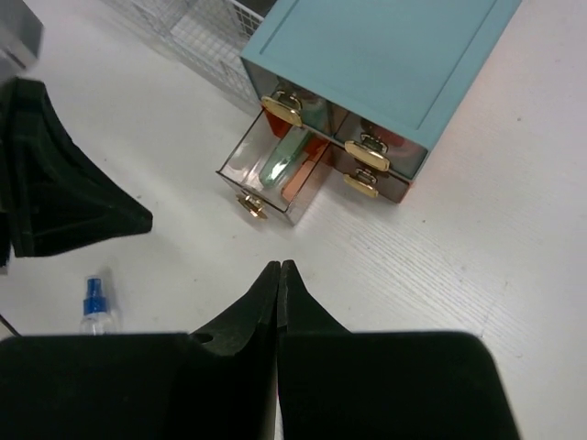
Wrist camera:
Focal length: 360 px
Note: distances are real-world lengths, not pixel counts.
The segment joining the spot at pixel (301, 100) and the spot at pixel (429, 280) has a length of 8.5 in.
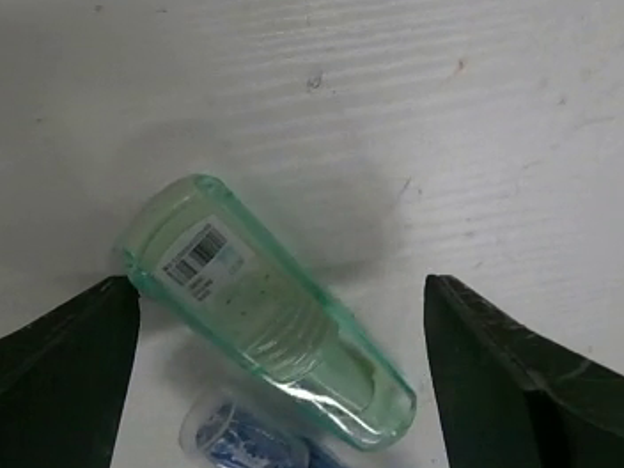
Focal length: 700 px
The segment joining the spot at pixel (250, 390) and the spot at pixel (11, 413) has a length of 3.2 in.
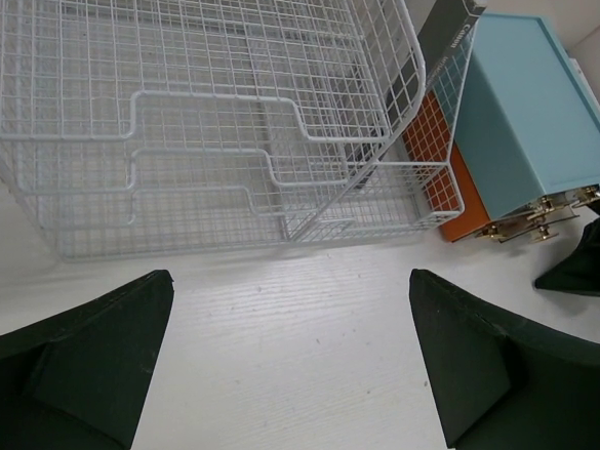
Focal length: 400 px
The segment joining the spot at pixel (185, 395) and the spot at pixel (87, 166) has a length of 9.4 in.
